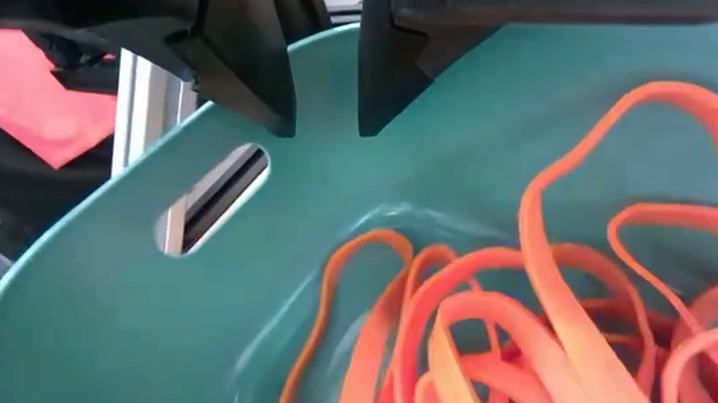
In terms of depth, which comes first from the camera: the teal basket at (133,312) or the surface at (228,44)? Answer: The surface at (228,44).
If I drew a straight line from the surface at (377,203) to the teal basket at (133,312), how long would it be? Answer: 2.9 inches.
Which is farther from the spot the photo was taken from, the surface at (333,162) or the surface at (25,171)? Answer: The surface at (25,171).
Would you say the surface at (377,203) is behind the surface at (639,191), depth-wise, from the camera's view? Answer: Yep.
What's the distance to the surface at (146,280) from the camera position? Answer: 3.8 inches.
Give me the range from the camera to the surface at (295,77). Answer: 4.4 inches.
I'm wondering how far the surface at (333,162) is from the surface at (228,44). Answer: 2.5 inches.
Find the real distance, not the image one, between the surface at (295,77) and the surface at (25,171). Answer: 72.1 inches.
